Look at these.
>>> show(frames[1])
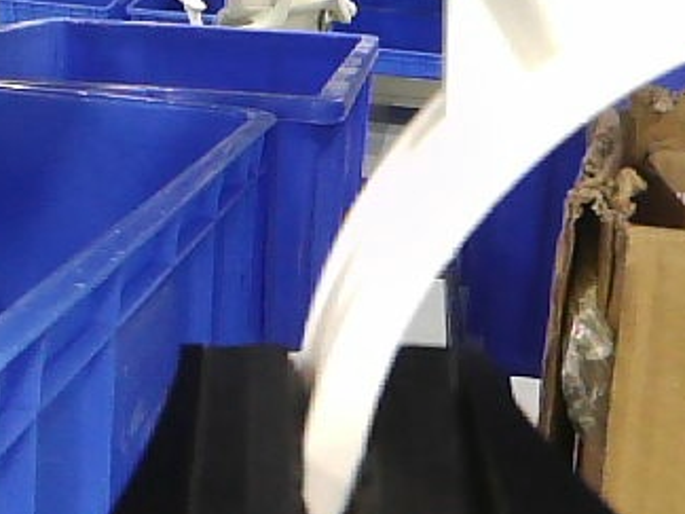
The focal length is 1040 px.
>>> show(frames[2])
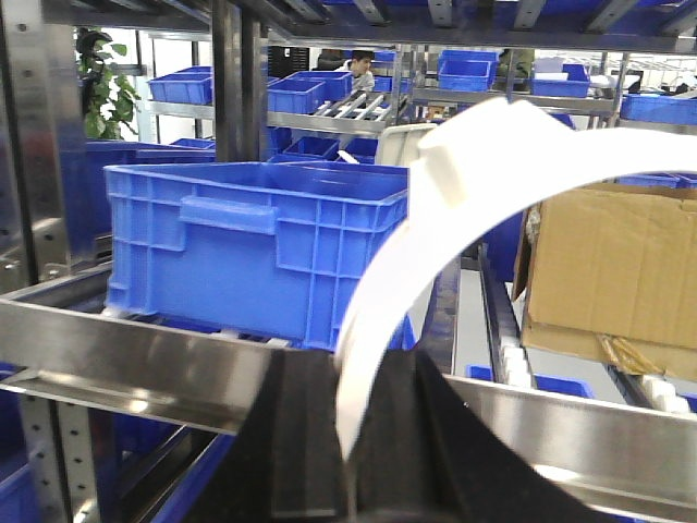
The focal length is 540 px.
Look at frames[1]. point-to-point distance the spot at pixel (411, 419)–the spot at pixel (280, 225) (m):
0.540
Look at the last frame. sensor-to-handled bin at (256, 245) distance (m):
0.567
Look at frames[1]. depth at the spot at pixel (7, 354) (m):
0.256
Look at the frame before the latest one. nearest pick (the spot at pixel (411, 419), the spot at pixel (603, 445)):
spot at pixel (411, 419)
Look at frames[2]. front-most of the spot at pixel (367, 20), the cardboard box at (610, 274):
cardboard box at (610, 274)
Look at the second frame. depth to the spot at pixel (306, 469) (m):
0.080
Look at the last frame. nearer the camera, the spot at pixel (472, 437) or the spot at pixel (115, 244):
spot at pixel (472, 437)
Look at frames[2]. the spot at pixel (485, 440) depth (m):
0.084
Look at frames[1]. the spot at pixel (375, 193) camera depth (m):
0.107
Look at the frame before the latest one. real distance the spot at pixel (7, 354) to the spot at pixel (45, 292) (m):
0.040
